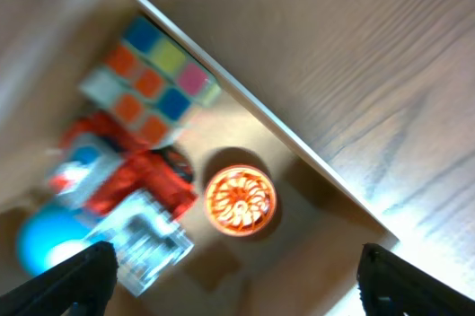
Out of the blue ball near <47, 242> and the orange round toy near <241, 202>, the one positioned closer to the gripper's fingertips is the orange round toy.
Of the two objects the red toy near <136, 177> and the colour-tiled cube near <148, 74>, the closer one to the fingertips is the red toy.
